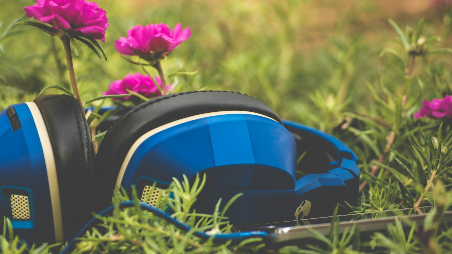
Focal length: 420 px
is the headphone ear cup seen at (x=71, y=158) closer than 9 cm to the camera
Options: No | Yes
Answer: No
